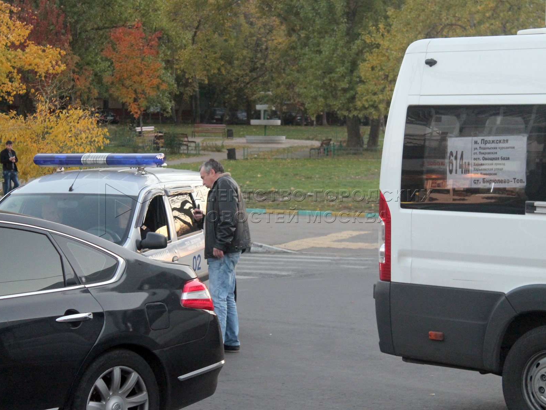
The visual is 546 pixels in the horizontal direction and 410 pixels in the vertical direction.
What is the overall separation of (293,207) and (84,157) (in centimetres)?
1239

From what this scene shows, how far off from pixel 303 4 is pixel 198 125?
20527mm

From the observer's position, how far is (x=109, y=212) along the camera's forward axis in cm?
697

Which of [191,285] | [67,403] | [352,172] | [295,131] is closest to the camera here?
[67,403]

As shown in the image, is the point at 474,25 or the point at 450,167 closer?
the point at 450,167

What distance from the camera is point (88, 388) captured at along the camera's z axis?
13.3 feet

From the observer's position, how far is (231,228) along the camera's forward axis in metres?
6.63

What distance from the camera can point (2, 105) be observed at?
56833mm

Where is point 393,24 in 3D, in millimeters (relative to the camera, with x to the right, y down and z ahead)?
(5126, -7701, 28772)

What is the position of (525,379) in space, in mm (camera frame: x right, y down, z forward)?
(1760, 1219, 4725)

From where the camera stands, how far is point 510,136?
4.88 m

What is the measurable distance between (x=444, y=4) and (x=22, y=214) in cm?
2159

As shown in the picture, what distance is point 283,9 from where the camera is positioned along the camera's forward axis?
3923cm

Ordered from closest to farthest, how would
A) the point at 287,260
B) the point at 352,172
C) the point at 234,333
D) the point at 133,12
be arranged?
the point at 234,333 → the point at 287,260 → the point at 352,172 → the point at 133,12

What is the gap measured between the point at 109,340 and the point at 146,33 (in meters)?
41.7

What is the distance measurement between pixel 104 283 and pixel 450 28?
21.9 metres

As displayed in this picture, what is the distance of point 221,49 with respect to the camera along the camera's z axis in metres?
63.7

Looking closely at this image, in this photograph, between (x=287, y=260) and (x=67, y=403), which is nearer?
(x=67, y=403)

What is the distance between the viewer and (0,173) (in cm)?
2846

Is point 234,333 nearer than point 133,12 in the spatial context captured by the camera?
Yes

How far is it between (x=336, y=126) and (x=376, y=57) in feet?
153

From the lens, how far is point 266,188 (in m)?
23.2

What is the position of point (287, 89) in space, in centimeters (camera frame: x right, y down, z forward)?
(124, -1014, 5914)
